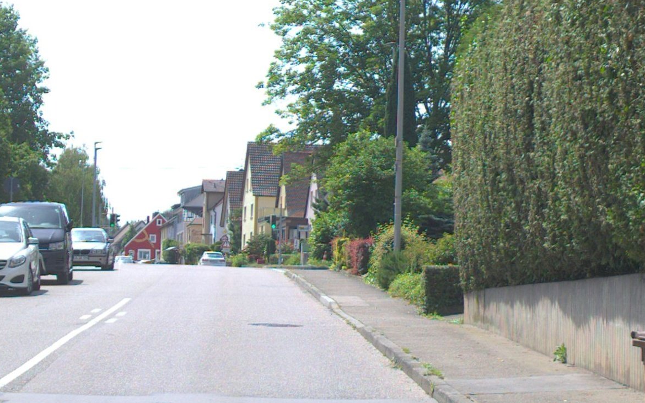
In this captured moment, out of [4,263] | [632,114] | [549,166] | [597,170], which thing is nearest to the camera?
[632,114]

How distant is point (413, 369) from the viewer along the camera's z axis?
63.4ft

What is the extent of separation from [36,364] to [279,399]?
3.91 metres

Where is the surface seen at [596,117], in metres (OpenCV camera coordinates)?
(2.21, -0.67, 15.25)

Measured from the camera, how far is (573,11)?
16448mm

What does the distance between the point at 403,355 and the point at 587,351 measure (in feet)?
11.7

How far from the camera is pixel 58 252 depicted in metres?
43.8

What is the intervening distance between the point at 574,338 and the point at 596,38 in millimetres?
4637

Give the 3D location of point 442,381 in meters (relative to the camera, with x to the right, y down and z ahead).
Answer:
(1.09, 1.62, 17.13)

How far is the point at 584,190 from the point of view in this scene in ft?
55.1

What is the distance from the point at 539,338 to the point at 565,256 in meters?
2.36

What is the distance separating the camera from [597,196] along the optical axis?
1628 centimetres

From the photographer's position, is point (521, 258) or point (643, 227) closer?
point (643, 227)

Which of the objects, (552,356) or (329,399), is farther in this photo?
(552,356)

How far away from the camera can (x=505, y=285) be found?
959 inches

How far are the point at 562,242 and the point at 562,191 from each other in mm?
718

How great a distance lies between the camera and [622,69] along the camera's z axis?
14137mm

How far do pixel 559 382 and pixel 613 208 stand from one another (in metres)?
1.68

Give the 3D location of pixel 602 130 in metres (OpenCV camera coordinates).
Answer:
(2.25, -0.57, 15.25)

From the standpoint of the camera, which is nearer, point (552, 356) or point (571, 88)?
point (571, 88)

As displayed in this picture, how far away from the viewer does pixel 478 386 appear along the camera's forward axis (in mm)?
16111

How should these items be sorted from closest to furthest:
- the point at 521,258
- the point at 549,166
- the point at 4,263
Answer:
the point at 549,166
the point at 521,258
the point at 4,263

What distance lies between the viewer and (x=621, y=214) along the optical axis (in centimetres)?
1525
